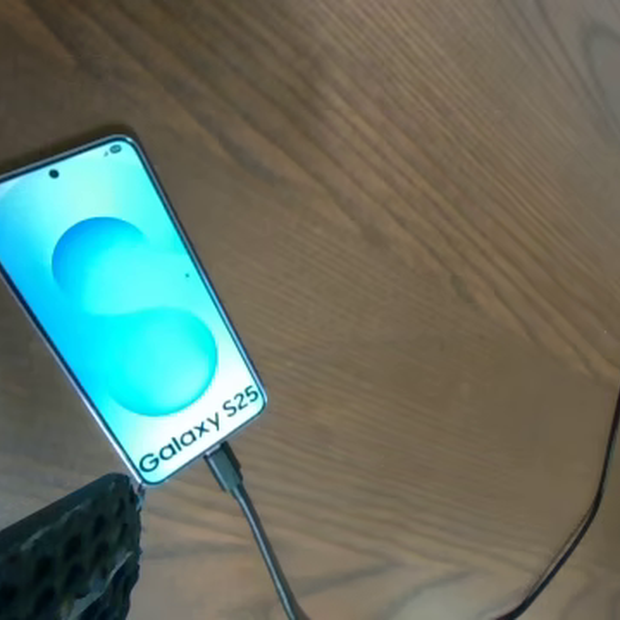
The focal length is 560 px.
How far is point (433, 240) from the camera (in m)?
0.364
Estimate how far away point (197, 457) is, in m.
0.269
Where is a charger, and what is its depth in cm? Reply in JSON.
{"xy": [226, 465], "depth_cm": 28.3}
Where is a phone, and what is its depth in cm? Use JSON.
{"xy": [117, 310], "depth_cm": 23.9}
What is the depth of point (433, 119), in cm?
35.3
